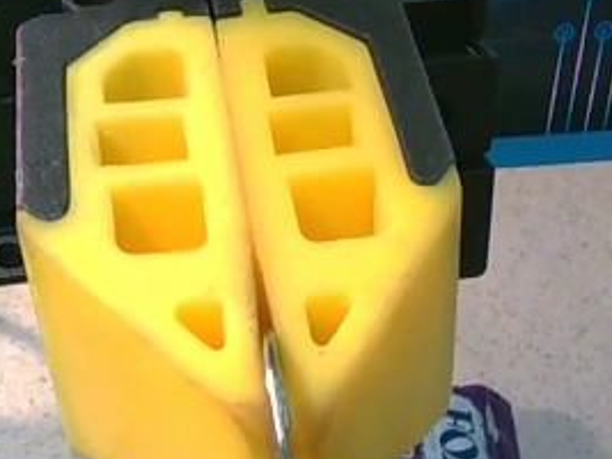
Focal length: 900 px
depth at pixel (81, 379) - 3.9 inches
pixel (365, 230) depth (from camera) - 4.2 inches
distance camera to pixel (429, 67) - 6.2 inches
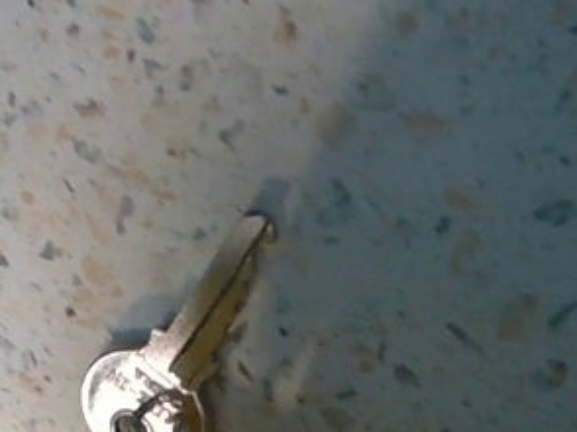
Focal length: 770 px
depth at pixel (544, 403) - 3.2 inches
pixel (77, 173) depth (from camera) - 3.8 inches
distance camera to pixel (415, 289) - 3.3 inches
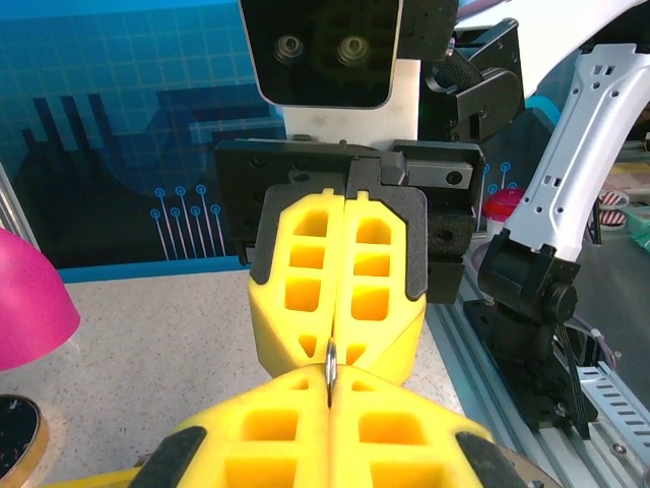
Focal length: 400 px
depth at pixel (570, 336) - 19.0 inches
pixel (144, 165) depth (from camera) - 26.4 inches
distance camera to pixel (158, 373) - 19.0 inches
